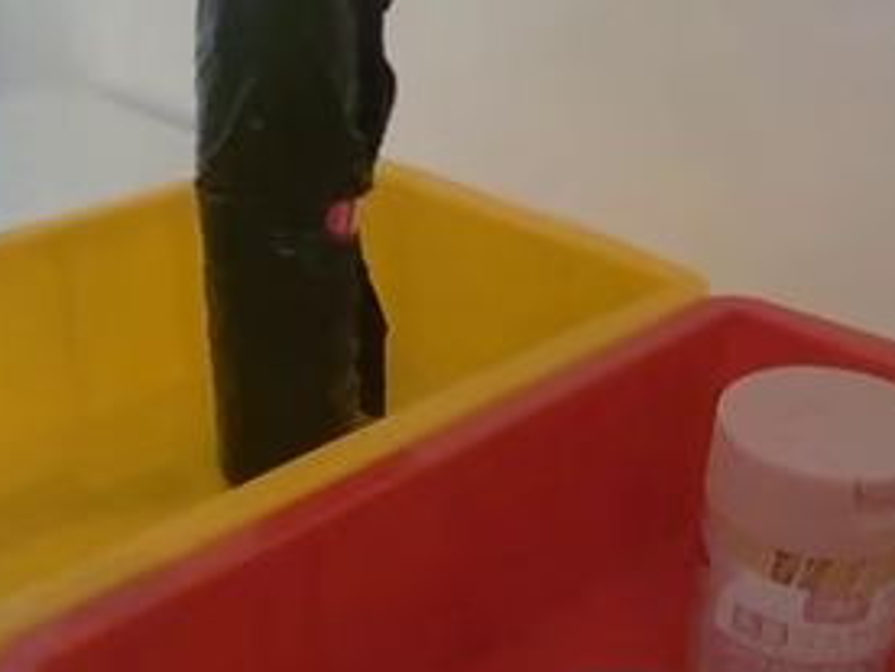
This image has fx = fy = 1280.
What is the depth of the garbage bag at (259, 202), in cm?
34.6
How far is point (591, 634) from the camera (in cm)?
33.7
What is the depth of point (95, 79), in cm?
75.6
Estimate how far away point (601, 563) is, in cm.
35.2
